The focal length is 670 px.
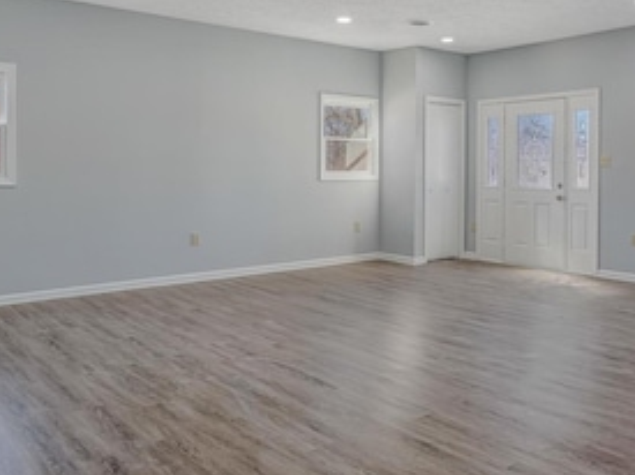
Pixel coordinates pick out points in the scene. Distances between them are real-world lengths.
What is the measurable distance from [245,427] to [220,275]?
4.36 meters

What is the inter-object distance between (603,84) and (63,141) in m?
5.70

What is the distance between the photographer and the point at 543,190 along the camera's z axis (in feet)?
26.2

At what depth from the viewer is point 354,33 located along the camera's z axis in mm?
7604

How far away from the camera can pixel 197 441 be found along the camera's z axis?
3301 millimetres

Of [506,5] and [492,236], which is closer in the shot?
[506,5]

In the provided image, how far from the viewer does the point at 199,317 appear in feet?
19.2

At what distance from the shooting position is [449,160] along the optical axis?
887 centimetres

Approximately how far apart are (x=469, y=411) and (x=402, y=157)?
215 inches

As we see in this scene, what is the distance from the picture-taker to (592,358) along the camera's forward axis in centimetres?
433

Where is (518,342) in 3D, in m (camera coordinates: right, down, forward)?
(1.49, 0.76, 4.80)

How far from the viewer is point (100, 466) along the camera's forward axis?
310 cm

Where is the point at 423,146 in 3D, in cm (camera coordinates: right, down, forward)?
(140, -119, 842)

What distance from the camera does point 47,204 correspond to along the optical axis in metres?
6.62

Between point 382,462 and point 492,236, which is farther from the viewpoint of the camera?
point 492,236

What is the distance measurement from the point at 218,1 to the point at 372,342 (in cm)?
356

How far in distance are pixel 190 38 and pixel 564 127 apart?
4.43m

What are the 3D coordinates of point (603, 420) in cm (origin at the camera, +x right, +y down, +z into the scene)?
(146, 92, 330)

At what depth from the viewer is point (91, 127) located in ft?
22.2

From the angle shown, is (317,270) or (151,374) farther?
(317,270)

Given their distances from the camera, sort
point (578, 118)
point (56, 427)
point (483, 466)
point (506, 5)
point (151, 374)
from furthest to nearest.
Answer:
point (578, 118) > point (506, 5) > point (151, 374) > point (56, 427) > point (483, 466)

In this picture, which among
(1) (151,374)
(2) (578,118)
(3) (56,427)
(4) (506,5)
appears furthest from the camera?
(2) (578,118)

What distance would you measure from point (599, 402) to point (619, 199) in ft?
13.6
